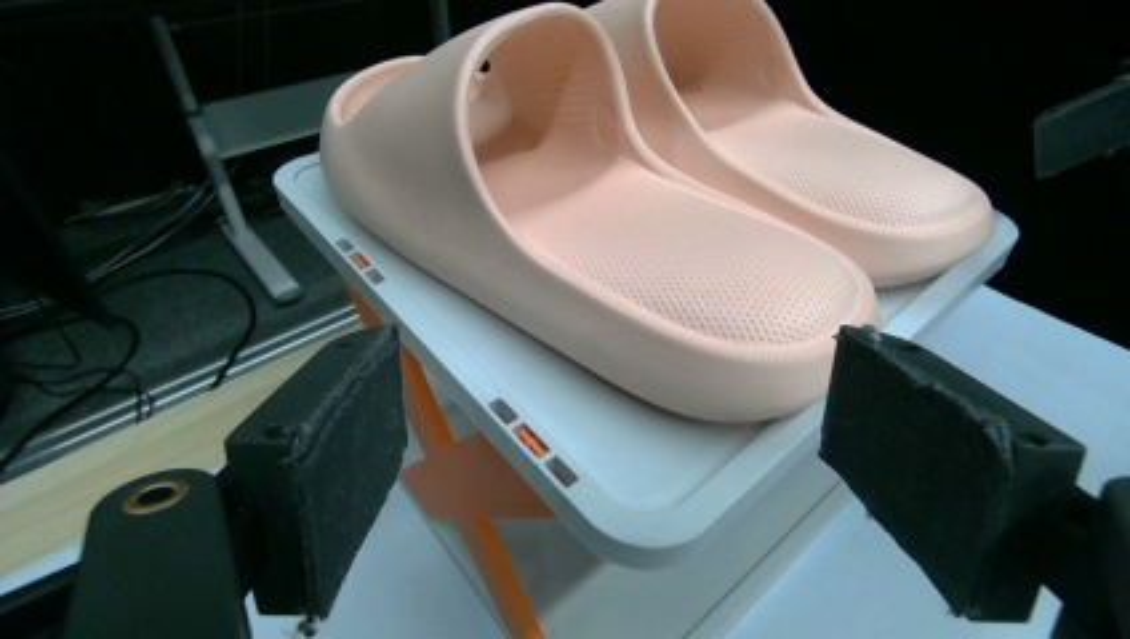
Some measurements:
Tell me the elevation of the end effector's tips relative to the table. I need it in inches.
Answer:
around 8.6 inches
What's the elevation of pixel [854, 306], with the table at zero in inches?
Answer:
around 7.8 inches
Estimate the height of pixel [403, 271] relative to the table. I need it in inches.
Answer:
around 6.3 inches
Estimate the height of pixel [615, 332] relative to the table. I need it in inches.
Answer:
around 7.4 inches
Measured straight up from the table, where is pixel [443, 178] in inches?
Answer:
around 8.0 inches
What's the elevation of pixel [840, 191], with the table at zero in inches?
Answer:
around 7.7 inches
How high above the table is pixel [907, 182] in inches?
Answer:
around 7.9 inches
